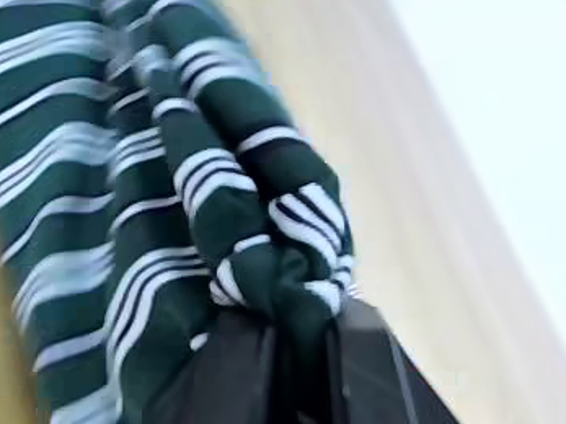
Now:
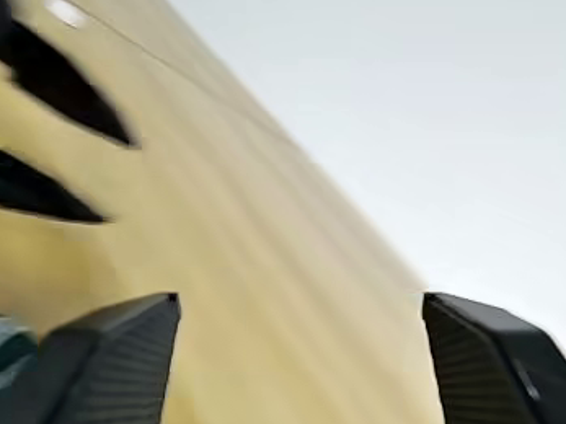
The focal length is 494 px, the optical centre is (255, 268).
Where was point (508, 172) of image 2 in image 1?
out of view
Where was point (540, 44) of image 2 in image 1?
out of view
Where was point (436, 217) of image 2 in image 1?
[534, 170]
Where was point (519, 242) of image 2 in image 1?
out of view
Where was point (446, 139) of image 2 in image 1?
[564, 104]
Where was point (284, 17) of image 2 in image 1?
out of view
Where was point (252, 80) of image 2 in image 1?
[406, 23]
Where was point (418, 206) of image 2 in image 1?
[521, 158]
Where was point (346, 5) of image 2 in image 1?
out of view
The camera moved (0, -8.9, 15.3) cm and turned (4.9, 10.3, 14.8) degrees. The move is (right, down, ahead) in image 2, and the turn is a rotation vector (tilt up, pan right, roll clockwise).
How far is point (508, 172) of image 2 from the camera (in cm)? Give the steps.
Match in image 1: out of view, so can't triangulate
Estimated depth ≈ 54.4 cm
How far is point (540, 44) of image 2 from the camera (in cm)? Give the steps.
Match in image 1: out of view, so can't triangulate
Estimated depth ≈ 52.6 cm
